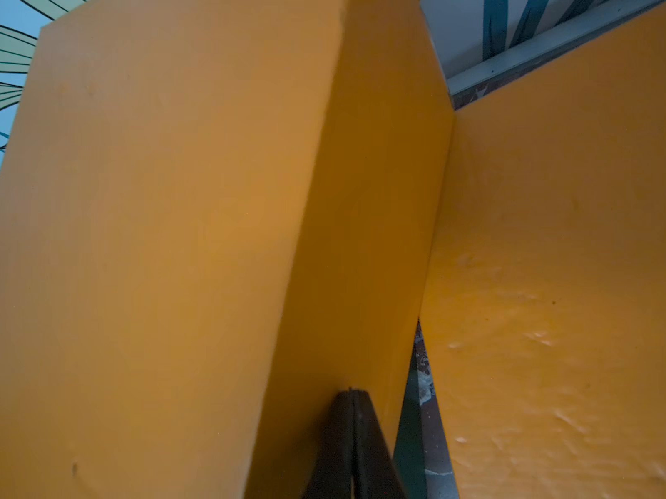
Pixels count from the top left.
**Point <77, 195>: more than 8.9 cm from the lens or not? Return JSON.**
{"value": true}

**Looking at this photo, is point <307, 105> farther from the camera than point <575, 280>? Return JSON.**
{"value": false}

**Which one is less deep in the scene, point <121, 212> or point <448, 312>? Return JSON.**
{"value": "point <121, 212>"}

**the camera and point <305, 95> less than 19 cm apart? Return JSON.**
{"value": true}

